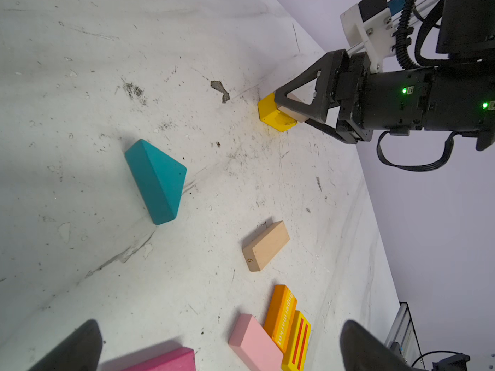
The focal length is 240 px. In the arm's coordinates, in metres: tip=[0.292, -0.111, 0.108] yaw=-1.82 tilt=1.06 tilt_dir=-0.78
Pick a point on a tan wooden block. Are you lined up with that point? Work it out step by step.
Tan wooden block: at (268, 243)
Going straight down, the gripper lands at: (123, 323)
Error right in the image ≈ 0.148 m
Error up in the image ≈ 0.069 m
Image right, in the arm's axes = (cos(yaw), sin(yaw)) = (cos(-1.82), sin(-1.82)) = (-0.247, -0.969)
Image up, in the arm's axes = (-sin(yaw), cos(yaw)) = (0.969, -0.247)
Move = error right × image right + error up × image up = 0.148 × (-0.247, -0.969) + 0.069 × (0.969, -0.247) = (0.030, -0.160) m
Goal = tip + move = (0.292, -0.111) + (0.030, -0.160) = (0.322, -0.271) m
Distance to move = √(0.030² + (-0.160)²) = 0.163 m
Lined up (within 0.02 m)? 0.163 ≥ 0.02, so no
